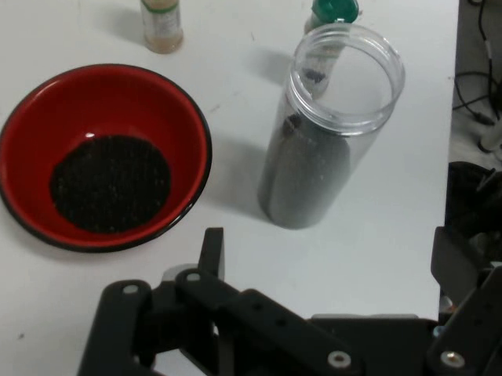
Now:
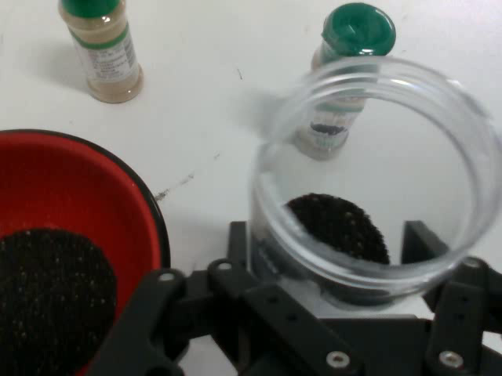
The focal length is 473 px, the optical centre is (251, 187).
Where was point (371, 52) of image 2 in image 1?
[342, 20]
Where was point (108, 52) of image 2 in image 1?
[165, 16]
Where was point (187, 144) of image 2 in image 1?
[215, 85]
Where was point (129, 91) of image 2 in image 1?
[173, 45]
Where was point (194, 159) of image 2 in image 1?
[220, 95]
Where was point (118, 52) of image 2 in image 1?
[171, 16]
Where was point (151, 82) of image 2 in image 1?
[189, 40]
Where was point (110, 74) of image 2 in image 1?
[164, 32]
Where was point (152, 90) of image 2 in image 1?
[189, 46]
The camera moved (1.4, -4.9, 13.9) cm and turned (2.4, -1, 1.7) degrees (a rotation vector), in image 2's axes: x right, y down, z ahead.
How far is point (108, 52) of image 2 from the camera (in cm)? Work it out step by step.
Same point in image 1: (165, 16)
Lens distortion: small
Without the rotation = (165, 16) rotated by (-2.4, 1, -1.7) degrees = (170, 41)
Shift in x = 170 - 108 = 62 px
Pixels from centre = 170 - 251 = -81 px
Depth = (focal length · move right - pixels from centre · move ahead) / shift = (473 · 1.4 - (-81) · 13.9) / 62 = (662.2 - (-1125.9)) / 62 = 1788.1 / 62 = 28.8 cm
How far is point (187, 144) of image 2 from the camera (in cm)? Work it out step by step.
Same point in image 1: (215, 85)
Lens distortion: small
Without the rotation = (215, 85) rotated by (-2.4, 1, -1.7) degrees = (221, 107)
Shift in y = 107 - 144 = -37 px
Pixels from centre = 107 - 187 = -80 px
Depth = (focal length · move down - pixels from centre · move ahead) / shift = (473 · (-4.9) - (-80) · 13.9) / (-37) = (-2317.7 - (-1112)) / (-37) = -1205.7 / (-37) = 32.6 cm
